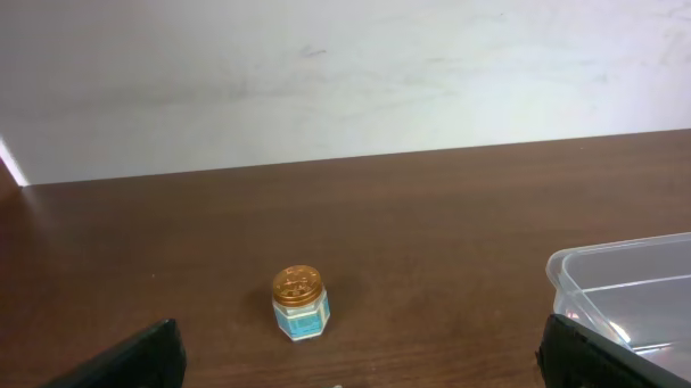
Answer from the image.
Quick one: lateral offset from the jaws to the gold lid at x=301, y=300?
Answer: left by 0.048 m
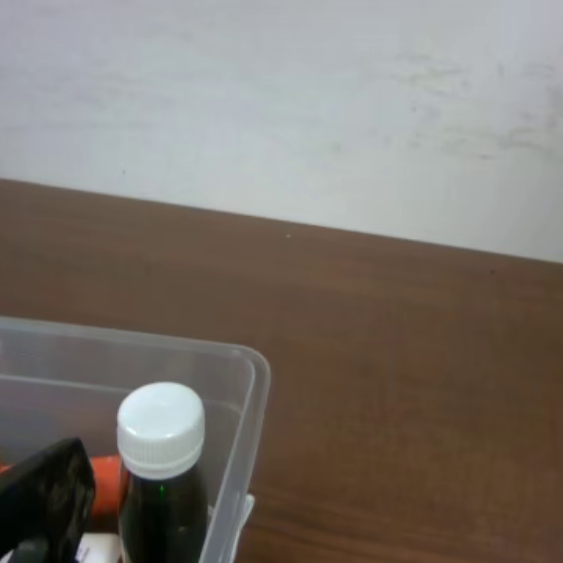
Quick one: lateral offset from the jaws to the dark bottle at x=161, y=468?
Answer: left by 0.060 m
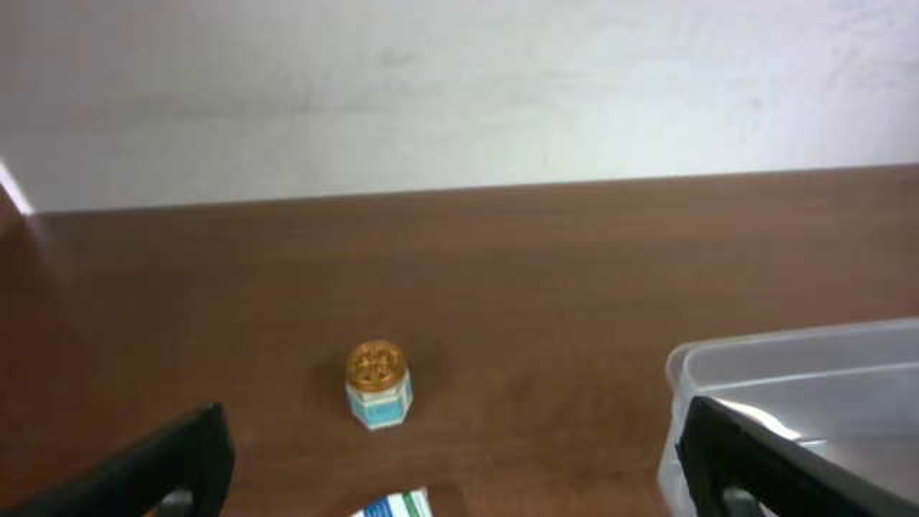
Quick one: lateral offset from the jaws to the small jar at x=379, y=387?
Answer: left by 0.052 m
